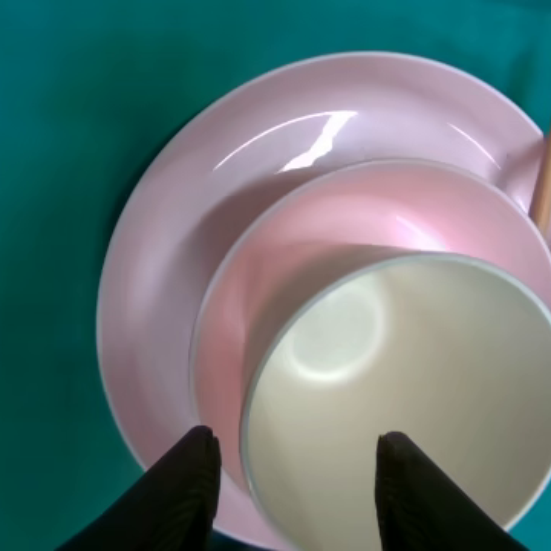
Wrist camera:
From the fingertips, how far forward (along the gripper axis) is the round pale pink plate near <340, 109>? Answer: Looks like 10.6 centimeters.
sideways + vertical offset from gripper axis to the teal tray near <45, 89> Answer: To center the teal tray near <45, 89> on the tool axis, the gripper moves 8.1 centimeters to the left and 5.6 centimeters up.
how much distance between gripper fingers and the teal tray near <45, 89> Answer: 14.0 centimeters from the fingertips.
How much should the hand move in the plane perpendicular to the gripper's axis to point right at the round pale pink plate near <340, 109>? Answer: The offset is 1.4 centimeters to the right and 4.9 centimeters up.
